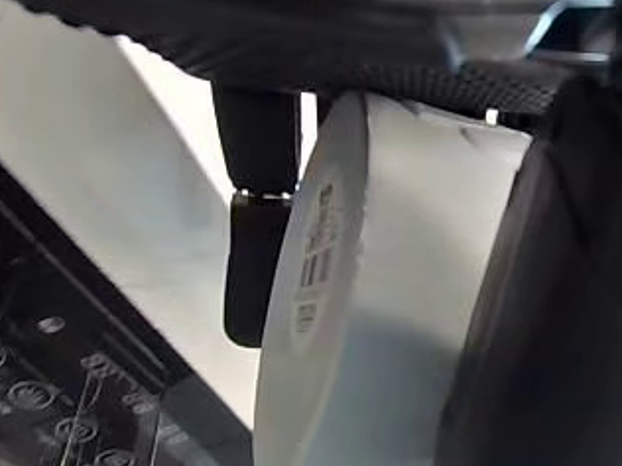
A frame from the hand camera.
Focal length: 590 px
Q1. Distance of point (x=130, y=128) from camera < 8 cm? Reply YES or NO.
A1. NO

Q2. Tell me which of point (x=164, y=305) and point (x=522, y=105) is more distant from the lens.
A2. point (x=164, y=305)

Q3. What depth would a depth sensor at the camera report for point (x=266, y=457), in centimetres?
A3. 9.6 cm

Q4. What's the distance between point (x=164, y=305) and point (x=266, y=457), in centimetres?
A4. 11.9 cm

Q5. Need to know if point (x=473, y=103) is further from the camera than point (x=603, y=305). Reply YES or NO.
A5. YES

Q6. What's the depth of point (x=325, y=451) in this frame, in centimetres?
A6. 7.9 cm

